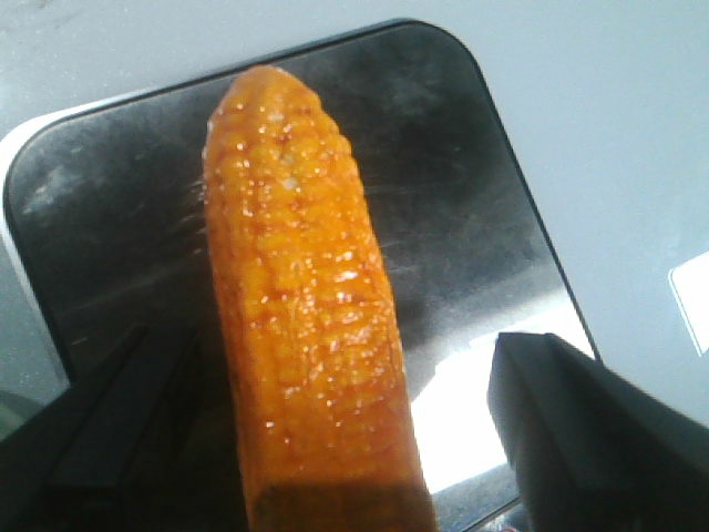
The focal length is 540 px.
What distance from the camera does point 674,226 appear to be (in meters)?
0.22

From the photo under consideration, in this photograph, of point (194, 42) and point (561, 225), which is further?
point (561, 225)

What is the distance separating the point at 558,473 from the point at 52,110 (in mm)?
159

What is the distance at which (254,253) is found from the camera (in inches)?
4.32

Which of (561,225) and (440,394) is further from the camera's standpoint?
(561,225)

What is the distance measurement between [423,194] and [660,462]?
0.10 meters

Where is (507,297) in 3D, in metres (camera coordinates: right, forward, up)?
(0.046, 0.163, -0.017)

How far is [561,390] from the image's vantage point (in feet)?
0.30

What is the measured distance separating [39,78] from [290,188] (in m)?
0.10

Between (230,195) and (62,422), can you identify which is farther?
(230,195)

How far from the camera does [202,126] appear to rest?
0.474 feet

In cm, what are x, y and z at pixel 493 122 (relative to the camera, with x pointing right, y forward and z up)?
(4.3, 16.9, 3.7)

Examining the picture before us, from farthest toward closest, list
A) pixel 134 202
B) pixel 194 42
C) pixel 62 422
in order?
pixel 194 42
pixel 134 202
pixel 62 422

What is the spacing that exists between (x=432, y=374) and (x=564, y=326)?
46mm

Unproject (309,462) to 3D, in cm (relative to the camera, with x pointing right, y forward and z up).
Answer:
(-0.9, 10.2, -4.1)

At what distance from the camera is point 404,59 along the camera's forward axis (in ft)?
0.54

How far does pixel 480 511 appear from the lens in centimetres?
15.4

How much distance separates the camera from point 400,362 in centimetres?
11.3

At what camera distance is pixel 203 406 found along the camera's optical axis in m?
0.14

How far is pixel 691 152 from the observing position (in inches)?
9.02

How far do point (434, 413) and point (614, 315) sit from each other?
100 millimetres

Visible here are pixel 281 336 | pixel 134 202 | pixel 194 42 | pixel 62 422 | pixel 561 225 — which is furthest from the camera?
pixel 561 225

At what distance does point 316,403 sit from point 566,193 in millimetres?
153
